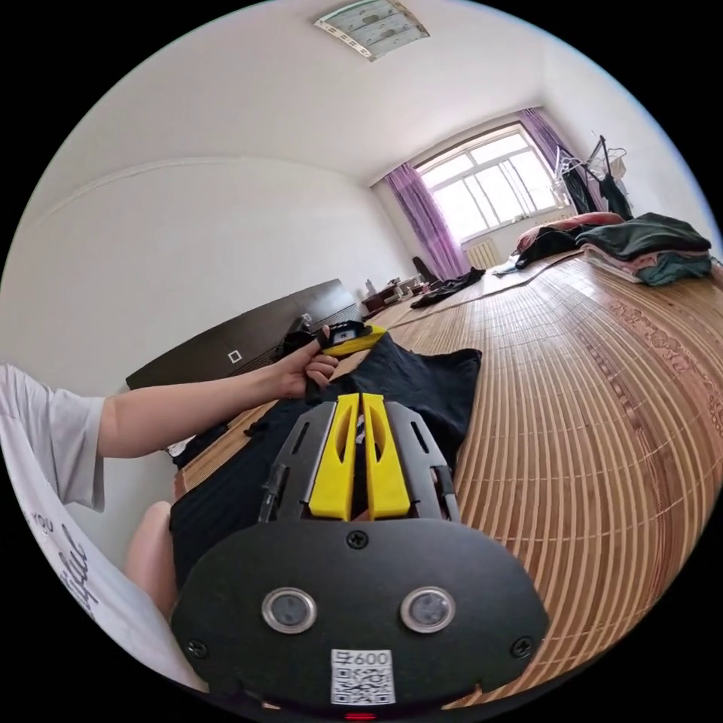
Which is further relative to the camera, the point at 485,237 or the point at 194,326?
the point at 485,237

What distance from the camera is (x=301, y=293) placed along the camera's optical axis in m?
2.077

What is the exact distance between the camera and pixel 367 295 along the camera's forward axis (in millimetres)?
2857

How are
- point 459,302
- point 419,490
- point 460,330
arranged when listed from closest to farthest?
point 419,490 → point 460,330 → point 459,302

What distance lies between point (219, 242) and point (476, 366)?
229.5cm

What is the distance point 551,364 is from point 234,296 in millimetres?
2074

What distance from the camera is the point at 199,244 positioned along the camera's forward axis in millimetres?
1384

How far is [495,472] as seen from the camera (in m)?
0.188

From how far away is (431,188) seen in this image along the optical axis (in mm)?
3403

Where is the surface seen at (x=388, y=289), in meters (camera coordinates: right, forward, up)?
(0.336, 2.562, 1.051)

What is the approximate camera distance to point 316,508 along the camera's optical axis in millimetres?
58

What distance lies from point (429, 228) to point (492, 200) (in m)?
1.525

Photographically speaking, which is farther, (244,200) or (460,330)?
(244,200)

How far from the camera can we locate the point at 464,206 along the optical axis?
333.1 centimetres

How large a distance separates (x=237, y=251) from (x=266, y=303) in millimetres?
632

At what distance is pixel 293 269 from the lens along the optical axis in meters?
2.089

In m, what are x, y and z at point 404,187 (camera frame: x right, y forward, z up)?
(0.910, 3.424, 3.890)

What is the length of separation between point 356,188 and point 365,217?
2.868ft

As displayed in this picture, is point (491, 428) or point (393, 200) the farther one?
point (393, 200)

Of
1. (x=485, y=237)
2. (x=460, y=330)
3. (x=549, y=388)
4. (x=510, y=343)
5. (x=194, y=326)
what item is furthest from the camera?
(x=485, y=237)

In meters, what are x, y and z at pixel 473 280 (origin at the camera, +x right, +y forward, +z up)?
(0.721, 1.188, 0.594)

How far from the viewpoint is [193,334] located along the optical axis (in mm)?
1324

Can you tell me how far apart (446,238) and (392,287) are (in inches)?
93.98
